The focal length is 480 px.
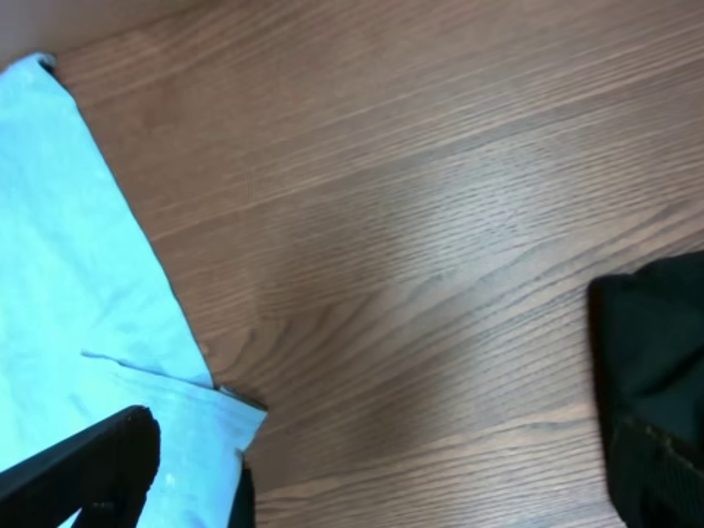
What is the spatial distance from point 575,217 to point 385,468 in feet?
0.768

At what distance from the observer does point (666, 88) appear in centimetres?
33.1

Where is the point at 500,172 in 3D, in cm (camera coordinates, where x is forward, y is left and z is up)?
(34.7, -11.1, 6.8)

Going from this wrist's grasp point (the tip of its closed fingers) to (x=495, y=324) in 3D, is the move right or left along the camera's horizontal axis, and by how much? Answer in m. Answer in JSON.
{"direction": "right", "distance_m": 0.100}

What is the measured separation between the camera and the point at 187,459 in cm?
36.2

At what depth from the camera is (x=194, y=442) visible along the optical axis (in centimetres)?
36.3

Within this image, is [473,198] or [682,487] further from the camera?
[473,198]

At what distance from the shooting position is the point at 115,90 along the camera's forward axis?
391 millimetres

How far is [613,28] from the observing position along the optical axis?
33.7 centimetres

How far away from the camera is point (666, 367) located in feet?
1.070

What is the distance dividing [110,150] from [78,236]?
0.238ft

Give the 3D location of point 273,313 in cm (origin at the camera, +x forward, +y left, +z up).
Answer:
(36.9, 5.9, -3.7)

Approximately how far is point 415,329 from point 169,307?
0.190 metres

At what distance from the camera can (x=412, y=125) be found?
1.172 ft

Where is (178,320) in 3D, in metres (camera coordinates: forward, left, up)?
(0.377, 0.133, -0.043)

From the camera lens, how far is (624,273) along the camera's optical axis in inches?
13.10

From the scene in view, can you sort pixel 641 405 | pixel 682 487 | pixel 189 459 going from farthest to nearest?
pixel 189 459, pixel 641 405, pixel 682 487

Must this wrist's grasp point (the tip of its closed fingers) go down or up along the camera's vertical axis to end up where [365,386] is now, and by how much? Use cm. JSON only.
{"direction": "down", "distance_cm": 5.8}

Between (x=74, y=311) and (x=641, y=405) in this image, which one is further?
(x=74, y=311)

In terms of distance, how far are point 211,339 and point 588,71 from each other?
0.349 meters

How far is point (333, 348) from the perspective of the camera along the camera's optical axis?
14.26 inches

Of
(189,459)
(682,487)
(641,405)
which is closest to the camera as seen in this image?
(682,487)

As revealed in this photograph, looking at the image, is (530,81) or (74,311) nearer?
(530,81)

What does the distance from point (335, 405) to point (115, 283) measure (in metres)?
0.195

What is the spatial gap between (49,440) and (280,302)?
20.4 centimetres

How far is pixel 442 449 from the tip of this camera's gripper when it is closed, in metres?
0.281

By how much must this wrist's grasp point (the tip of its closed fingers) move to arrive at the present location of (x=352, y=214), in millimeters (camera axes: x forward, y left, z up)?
(267, 5, 71)
